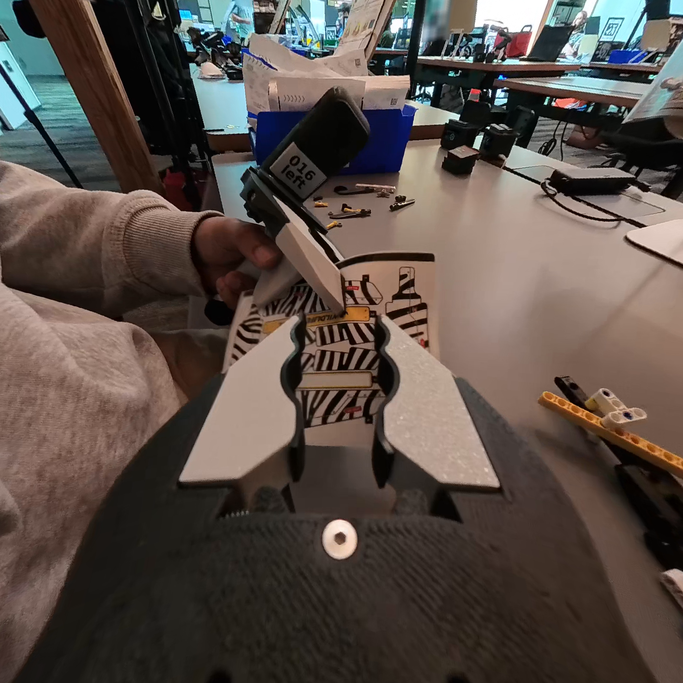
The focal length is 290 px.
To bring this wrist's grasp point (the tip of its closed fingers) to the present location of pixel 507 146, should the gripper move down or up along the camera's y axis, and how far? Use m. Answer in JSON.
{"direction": "up", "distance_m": 0.420}

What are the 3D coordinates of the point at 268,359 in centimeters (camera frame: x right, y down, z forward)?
(-2.6, 0.6, 10.0)

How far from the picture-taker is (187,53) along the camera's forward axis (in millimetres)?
2721

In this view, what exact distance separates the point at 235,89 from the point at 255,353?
59.38 inches

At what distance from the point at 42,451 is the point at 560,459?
0.908 feet

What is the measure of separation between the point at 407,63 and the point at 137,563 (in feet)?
6.302

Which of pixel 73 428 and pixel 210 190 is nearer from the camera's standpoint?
pixel 73 428

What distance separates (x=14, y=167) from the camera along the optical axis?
10.35 inches

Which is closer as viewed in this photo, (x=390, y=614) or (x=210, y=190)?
(x=390, y=614)

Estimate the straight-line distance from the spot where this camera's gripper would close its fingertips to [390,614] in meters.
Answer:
0.124

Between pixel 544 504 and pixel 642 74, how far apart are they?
5.096m

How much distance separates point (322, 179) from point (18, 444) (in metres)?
0.252

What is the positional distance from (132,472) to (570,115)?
7.798ft

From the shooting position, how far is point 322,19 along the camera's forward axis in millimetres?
4159

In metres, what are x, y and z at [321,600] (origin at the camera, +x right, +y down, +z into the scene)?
(-0.003, 0.039, 0.043)

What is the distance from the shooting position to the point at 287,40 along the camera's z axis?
62.28 inches

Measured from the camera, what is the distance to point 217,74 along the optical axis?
1.365 meters

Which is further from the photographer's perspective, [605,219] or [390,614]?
[605,219]

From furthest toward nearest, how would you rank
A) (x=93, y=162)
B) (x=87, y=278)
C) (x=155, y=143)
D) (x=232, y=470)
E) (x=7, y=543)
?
(x=93, y=162) → (x=155, y=143) → (x=87, y=278) → (x=7, y=543) → (x=232, y=470)

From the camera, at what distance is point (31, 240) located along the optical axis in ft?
0.811

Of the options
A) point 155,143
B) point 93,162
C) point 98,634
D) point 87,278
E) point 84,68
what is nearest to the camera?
point 98,634

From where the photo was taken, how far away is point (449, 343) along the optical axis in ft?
0.851

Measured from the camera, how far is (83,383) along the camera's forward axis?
0.424 ft

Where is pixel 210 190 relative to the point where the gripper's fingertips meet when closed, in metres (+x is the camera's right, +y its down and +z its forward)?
(-0.287, -0.317, 0.474)

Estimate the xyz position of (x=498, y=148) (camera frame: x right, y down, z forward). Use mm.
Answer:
(351, -433, 641)

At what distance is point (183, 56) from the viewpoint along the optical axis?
269.5 centimetres

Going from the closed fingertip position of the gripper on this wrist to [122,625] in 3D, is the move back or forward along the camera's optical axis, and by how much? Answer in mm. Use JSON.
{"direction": "back", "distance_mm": 112}
